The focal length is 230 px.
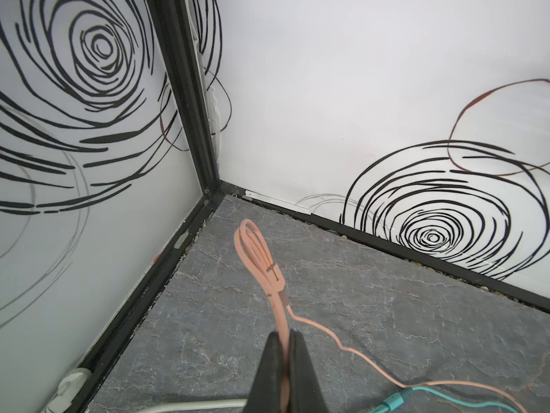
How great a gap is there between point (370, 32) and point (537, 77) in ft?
0.560

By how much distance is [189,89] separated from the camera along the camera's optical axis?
12.95 inches

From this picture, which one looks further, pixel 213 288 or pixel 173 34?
pixel 213 288

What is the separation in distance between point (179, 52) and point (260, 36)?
4.07 inches

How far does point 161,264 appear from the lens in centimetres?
40.2

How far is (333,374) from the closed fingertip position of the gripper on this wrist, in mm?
257

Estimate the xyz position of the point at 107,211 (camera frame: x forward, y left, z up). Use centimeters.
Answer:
(30.1, 20.9, -0.7)

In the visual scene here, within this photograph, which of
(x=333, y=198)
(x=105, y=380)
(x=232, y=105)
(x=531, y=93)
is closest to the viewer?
(x=531, y=93)

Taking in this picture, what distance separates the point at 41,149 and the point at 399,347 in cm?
45.7

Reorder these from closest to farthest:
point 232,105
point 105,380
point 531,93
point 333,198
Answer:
point 531,93
point 105,380
point 232,105
point 333,198

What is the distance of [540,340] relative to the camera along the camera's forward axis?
322mm

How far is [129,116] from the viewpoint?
291mm

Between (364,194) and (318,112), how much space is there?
15.5 centimetres

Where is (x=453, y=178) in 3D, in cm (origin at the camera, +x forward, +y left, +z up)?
(32.1, -25.8, 3.8)

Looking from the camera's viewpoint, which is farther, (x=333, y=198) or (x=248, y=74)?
(x=333, y=198)

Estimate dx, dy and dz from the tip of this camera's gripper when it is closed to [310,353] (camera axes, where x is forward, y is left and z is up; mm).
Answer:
(209, -44, -131)

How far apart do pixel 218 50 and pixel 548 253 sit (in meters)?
0.573

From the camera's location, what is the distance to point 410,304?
0.344 metres

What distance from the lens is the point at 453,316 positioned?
13.26 inches

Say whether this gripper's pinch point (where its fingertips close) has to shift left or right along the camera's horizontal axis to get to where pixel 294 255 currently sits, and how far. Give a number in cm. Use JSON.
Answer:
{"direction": "right", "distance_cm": 3.0}

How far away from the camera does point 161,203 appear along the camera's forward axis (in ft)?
1.266

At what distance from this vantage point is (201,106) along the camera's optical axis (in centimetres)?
36.6

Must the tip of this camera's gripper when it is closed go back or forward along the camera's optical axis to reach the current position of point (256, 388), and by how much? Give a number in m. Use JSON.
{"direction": "back", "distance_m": 0.029}

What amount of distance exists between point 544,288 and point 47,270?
2.357 ft

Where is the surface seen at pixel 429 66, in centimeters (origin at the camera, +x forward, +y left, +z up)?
(25.1, -17.3, 14.6)

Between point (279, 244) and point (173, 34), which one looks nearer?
point (173, 34)

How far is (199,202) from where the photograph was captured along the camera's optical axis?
0.490m
